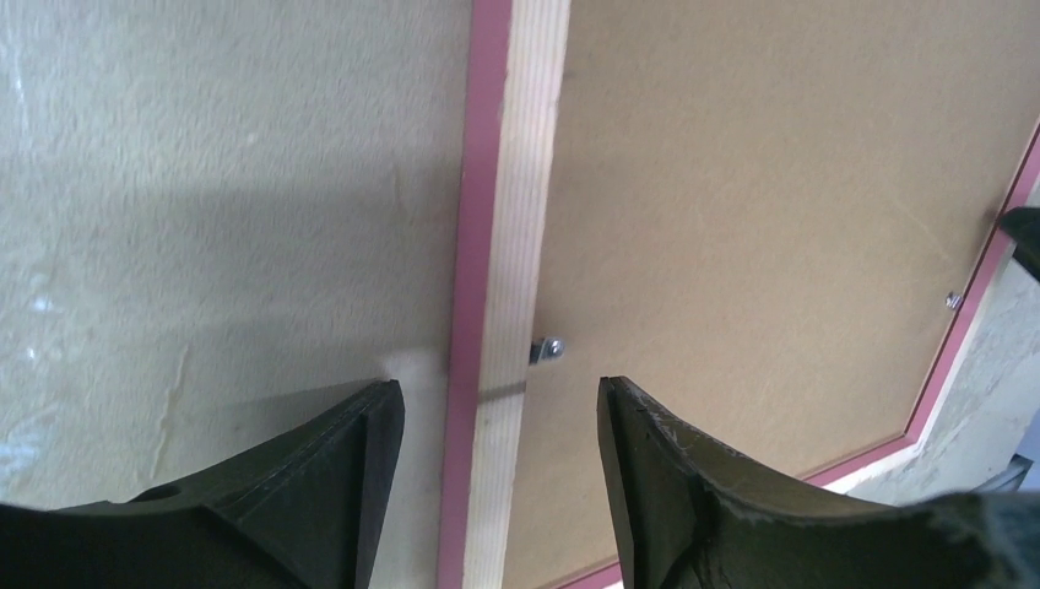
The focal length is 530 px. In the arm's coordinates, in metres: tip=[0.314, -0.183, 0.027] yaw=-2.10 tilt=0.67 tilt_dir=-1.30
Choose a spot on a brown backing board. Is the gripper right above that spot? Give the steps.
Brown backing board: pixel (792, 135)
Spot straight below the gripper: (490, 378)
Offset right in the image ≈ 0.125 m
Offset up in the image ≈ 0.065 m
Image right, in the arm's axes = (cos(yaw), sin(yaw)) = (cos(-2.10), sin(-2.10)) = (-0.505, -0.863)
Image up, in the arm's axes = (-sin(yaw), cos(yaw)) = (0.863, -0.505)
Move = offset right × image right + offset up × image up = 0.125 × (-0.505, -0.863) + 0.065 × (0.863, -0.505) = (-0.007, -0.141) m
New position = tip + move = (0.314, -0.183) + (-0.007, -0.141) = (0.307, -0.324) m
Length of the move = √((-0.007)² + (-0.141)²) = 0.141 m
Lined up (within 0.02 m)? 0.141 ≥ 0.02, so no
